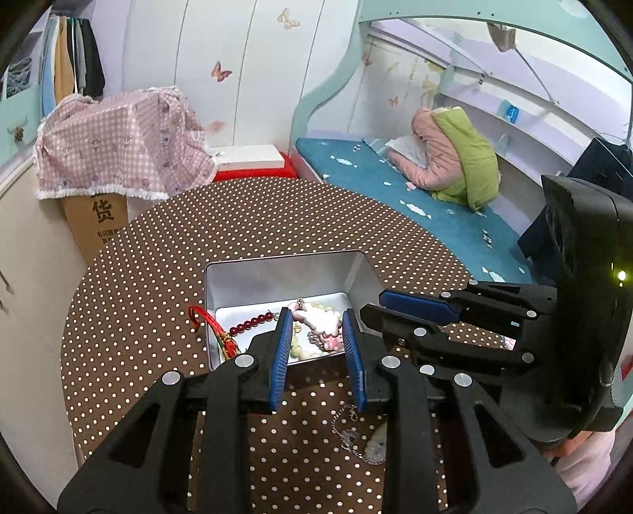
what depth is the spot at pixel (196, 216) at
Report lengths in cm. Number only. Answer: 32.7
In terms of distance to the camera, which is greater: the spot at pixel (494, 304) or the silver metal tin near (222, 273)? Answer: silver metal tin near (222, 273)
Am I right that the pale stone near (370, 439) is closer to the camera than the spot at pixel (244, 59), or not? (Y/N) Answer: Y
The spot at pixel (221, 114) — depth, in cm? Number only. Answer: 121.2
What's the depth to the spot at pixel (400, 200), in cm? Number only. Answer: 111.3
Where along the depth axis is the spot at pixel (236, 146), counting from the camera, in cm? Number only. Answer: 139.1
